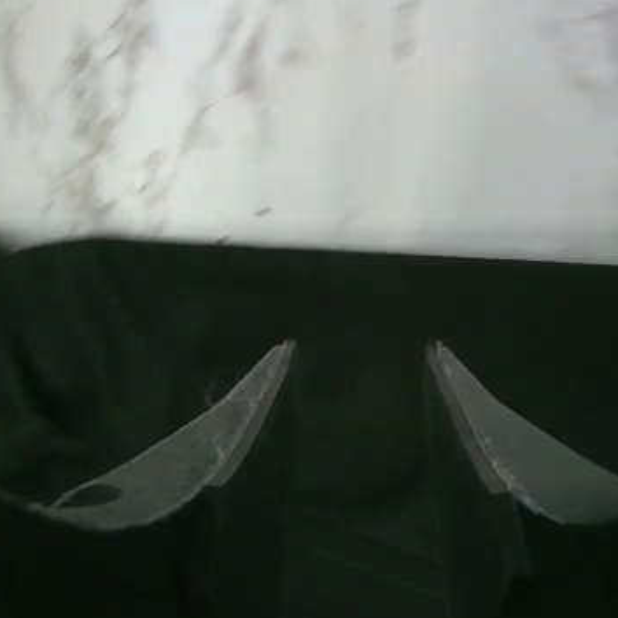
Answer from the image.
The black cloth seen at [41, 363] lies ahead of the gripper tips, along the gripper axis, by 3.8 in.
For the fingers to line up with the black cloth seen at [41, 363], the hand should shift 6.1 in to the left.
